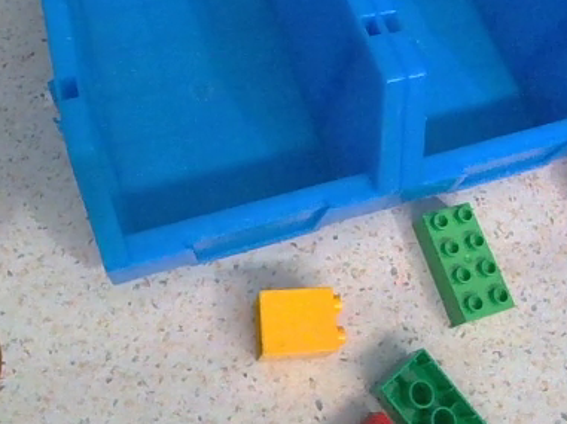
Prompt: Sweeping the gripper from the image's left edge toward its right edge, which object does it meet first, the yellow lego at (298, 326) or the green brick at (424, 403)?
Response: The yellow lego.

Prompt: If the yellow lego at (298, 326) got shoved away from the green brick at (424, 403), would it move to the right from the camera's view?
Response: No.

